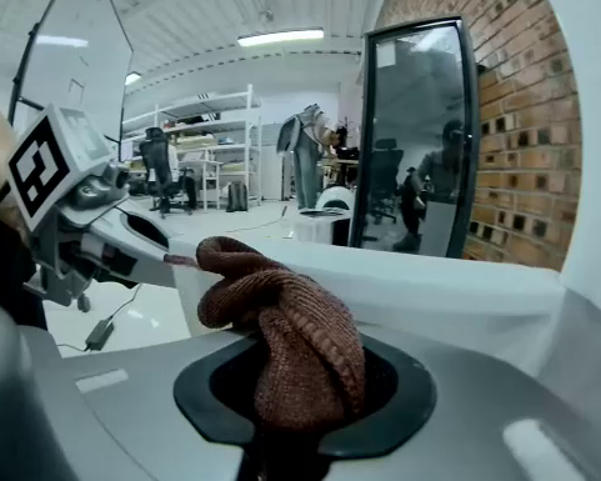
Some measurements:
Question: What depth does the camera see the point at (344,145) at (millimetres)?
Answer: I'd estimate 2143 millimetres.

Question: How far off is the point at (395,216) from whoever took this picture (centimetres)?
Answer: 59.6 centimetres, roughly.

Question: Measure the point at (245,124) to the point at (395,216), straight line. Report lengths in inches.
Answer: About 124.0 inches.

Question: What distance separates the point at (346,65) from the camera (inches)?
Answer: I'd say 102.6 inches.

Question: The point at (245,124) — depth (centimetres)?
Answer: 278.7 centimetres from the camera.

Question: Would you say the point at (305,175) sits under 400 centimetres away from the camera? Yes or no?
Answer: Yes.

